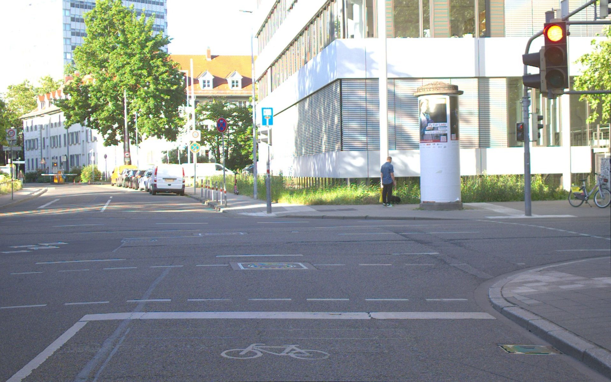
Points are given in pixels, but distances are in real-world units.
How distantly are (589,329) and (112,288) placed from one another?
6505 mm

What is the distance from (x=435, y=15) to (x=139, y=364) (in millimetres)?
45261

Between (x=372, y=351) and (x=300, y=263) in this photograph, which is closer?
(x=372, y=351)

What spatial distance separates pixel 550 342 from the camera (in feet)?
33.2

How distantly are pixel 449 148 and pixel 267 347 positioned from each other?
2720 centimetres

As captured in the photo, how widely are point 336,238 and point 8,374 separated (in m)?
14.7

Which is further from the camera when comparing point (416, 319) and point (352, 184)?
point (352, 184)

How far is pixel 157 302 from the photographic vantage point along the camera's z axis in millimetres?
12635

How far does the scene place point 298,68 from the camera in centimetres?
6922

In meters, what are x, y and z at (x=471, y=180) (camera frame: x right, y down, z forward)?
(6.47, -0.25, 41.89)

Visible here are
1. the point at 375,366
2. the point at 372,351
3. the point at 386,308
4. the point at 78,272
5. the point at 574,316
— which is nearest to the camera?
the point at 375,366

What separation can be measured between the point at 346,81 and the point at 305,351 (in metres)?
39.3

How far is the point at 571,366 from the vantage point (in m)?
8.88

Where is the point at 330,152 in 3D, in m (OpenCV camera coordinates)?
(1.33, -1.72, 54.29)

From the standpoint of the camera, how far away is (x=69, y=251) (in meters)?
20.5

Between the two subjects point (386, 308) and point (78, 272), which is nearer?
point (386, 308)

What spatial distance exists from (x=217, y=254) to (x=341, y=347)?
31.1ft

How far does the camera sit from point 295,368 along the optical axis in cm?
860

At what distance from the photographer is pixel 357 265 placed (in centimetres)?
1692

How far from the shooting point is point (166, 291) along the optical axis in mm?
13618

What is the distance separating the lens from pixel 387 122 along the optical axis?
47187mm

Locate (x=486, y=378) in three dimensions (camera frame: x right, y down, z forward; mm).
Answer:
(1400, 1453, 8331)

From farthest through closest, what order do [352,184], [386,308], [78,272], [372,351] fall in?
1. [352,184]
2. [78,272]
3. [386,308]
4. [372,351]
